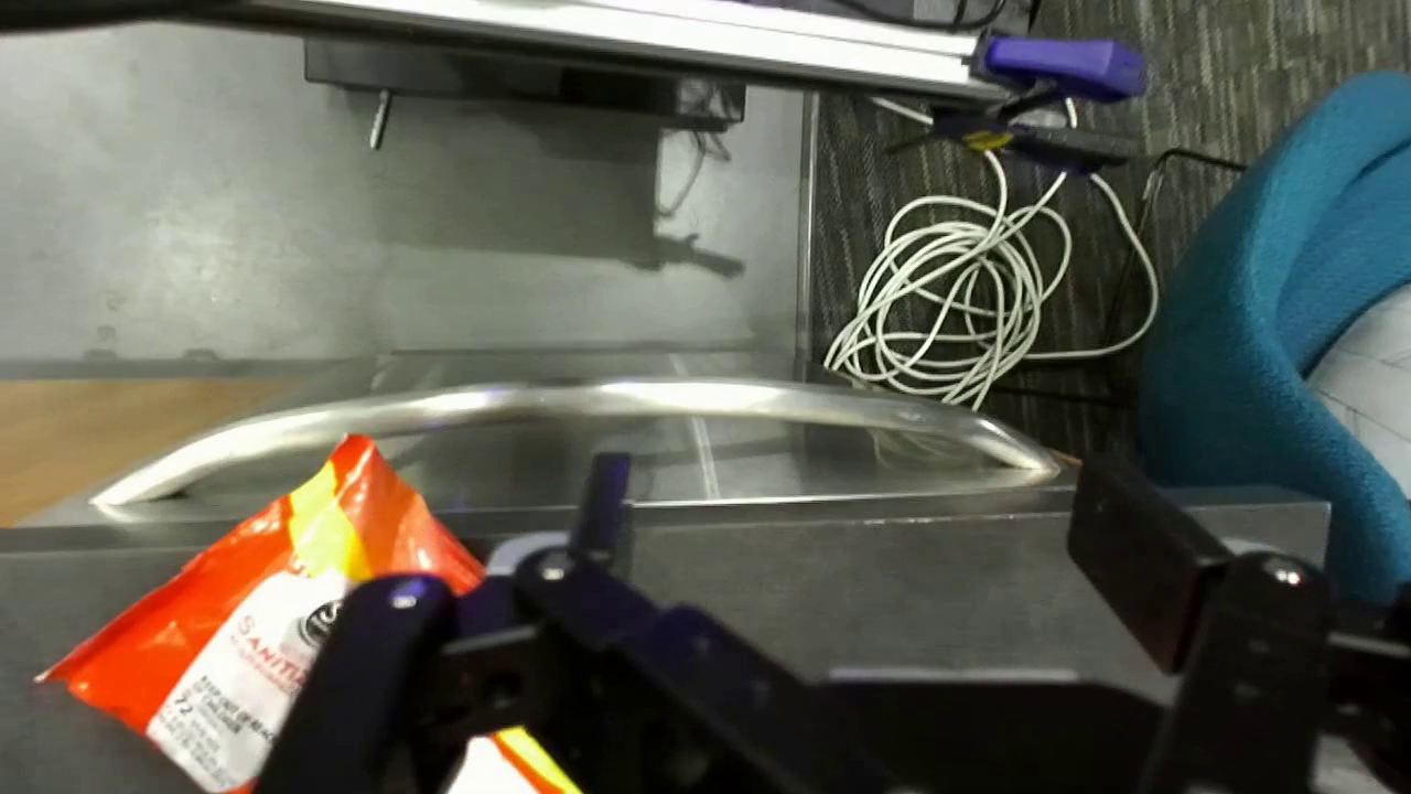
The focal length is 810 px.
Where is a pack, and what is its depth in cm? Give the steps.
Pixel: (264, 642)
Edge pixels: (142, 734), (419, 495)
Size in the image = √((419 - 142)² + (734 - 495)²) = 366 px
True size ≈ 14.3 cm
Distance from the camera = focal length × true size / size in the image = 810 × 14.3 / 366 = 31.6 cm
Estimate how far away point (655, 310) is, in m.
1.349
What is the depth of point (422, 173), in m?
1.253
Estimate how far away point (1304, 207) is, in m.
0.930
